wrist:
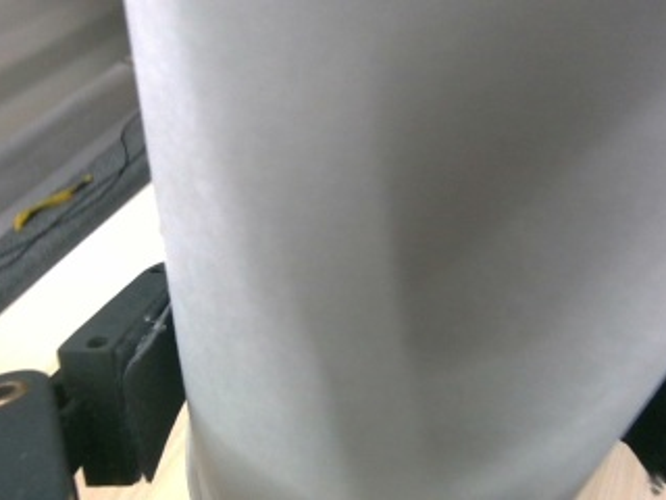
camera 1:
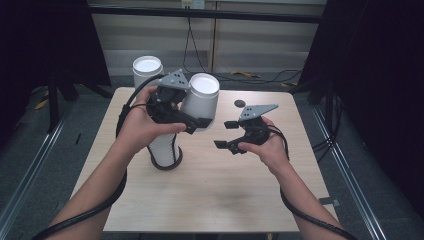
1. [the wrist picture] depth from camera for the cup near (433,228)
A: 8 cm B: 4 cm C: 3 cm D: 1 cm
B
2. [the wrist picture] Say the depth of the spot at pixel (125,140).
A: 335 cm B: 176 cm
B
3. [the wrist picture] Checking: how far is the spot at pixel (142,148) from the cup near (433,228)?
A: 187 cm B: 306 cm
A
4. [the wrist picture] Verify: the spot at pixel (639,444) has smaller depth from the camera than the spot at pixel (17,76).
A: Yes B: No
A
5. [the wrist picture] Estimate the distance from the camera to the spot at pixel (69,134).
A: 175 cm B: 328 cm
A
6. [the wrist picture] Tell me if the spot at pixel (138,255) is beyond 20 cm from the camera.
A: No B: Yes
B
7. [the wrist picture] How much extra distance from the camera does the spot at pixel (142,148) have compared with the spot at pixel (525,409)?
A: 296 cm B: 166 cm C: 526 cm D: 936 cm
B
